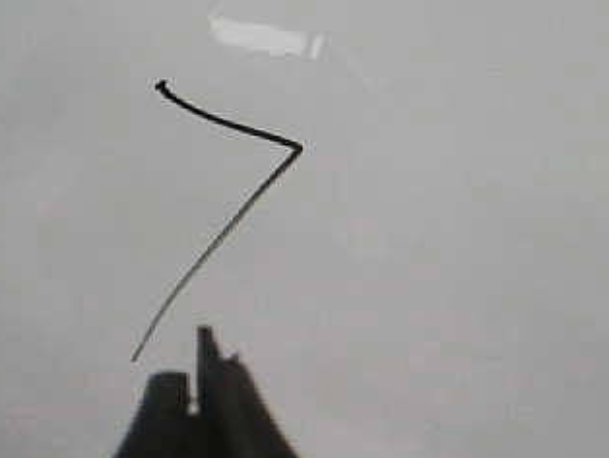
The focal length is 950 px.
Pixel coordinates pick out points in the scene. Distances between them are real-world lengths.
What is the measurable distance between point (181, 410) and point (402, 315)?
1.068ft

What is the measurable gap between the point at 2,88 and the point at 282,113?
0.183 m

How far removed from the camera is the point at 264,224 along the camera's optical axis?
0.451 m

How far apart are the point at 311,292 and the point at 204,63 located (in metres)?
0.125

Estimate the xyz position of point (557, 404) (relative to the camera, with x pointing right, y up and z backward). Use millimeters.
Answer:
(96, -67, -389)

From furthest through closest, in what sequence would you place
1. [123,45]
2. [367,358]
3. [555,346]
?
[123,45] > [367,358] > [555,346]

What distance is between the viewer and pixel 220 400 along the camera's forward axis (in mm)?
102

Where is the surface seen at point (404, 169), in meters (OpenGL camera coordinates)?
(0.043, 0.026, -0.420)

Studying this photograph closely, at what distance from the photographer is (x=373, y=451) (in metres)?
0.425

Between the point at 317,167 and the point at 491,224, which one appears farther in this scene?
the point at 317,167

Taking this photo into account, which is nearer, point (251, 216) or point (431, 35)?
point (431, 35)

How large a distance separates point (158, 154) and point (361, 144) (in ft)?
0.365

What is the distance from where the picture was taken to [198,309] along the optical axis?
46.8 centimetres

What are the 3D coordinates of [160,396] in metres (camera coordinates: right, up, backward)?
(-0.016, -0.018, -0.105)

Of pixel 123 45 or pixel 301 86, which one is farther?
pixel 123 45

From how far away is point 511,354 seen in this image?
0.397 meters

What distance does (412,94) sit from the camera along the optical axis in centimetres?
41.8

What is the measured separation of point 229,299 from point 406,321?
0.292 feet

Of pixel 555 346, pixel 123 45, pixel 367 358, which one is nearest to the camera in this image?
pixel 555 346

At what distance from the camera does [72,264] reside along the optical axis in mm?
504

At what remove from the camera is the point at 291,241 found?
0.445 m

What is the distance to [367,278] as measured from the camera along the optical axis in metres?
0.427

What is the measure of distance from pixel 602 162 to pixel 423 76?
3.17 inches
